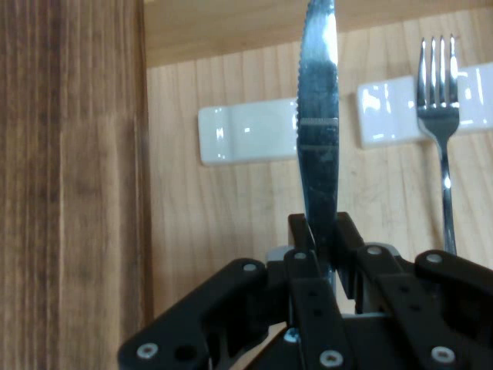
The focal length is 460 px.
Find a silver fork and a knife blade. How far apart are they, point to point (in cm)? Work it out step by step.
Silver fork: pixel (440, 85), depth ≈ 31.5 cm
Knife blade: pixel (319, 130), depth ≈ 17.1 cm
Offset in the image plane ≈ 11.3 cm
Depth offset = 31.5 - 17.1 = 14.4 cm
Distance = √(offset in the image plane² + depth offset²) = √(11.3² + 14.4²) = 18.3 cm
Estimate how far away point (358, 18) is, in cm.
34.2
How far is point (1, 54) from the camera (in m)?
0.298
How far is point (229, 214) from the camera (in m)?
0.356
